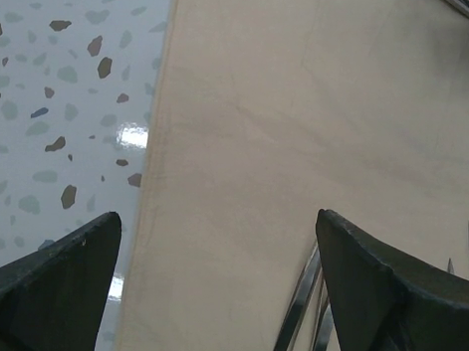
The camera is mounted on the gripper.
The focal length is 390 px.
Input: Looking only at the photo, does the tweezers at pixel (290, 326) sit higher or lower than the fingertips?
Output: lower
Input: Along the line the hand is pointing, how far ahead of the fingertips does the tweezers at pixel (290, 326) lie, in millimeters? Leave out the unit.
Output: 23
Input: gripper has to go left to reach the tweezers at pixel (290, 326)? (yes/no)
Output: no
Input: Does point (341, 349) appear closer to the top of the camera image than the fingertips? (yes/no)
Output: no
